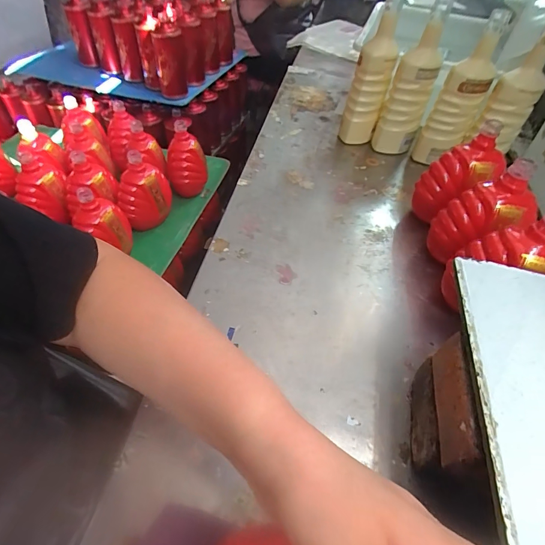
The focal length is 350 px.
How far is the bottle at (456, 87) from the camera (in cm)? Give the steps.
Endpoints: (505, 9), (428, 164)
Actual span: about 33.8 cm
Apparent span = sqrt((505 - 428)^2 + (164 - 9)^2) = 173 px
Depth = focal length * actual span / apparent span = 350 * 33.8 / 173 = 68.4 cm
